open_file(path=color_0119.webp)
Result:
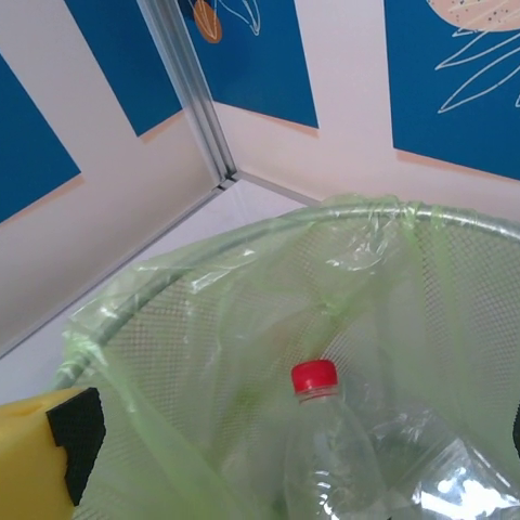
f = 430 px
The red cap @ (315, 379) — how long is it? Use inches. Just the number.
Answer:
1.2
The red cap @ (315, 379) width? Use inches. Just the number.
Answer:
0.7
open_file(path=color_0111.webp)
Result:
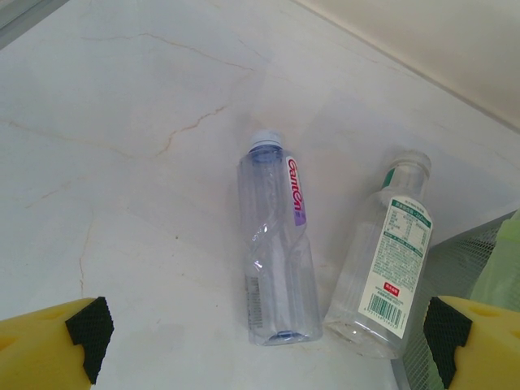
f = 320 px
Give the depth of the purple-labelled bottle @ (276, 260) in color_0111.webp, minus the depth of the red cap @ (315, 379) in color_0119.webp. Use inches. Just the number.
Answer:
-2.0
